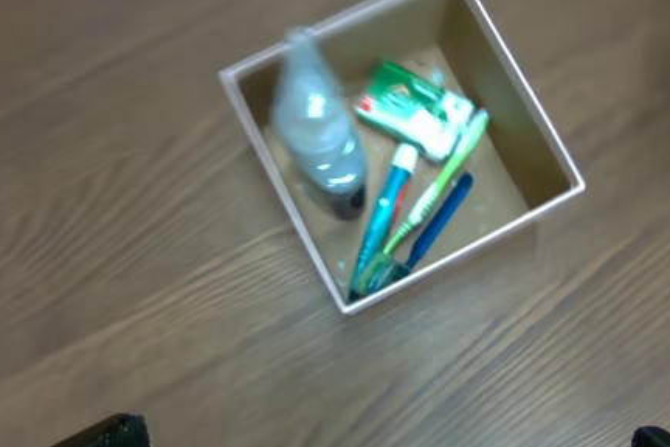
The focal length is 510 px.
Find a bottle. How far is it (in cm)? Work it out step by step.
Position in the image: (315, 131)
Edge pixels: (282, 140), (347, 115)
Span in pixels = √((347 - 282)² + (140 - 115)²) = 70 px
True span ≈ 4.6 cm
Distance = focal length × true span / span in pixels = 510 × 4.6 / 70 = 33.5 cm
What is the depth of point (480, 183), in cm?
44.7
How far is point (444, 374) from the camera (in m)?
0.428
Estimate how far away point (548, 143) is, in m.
0.358
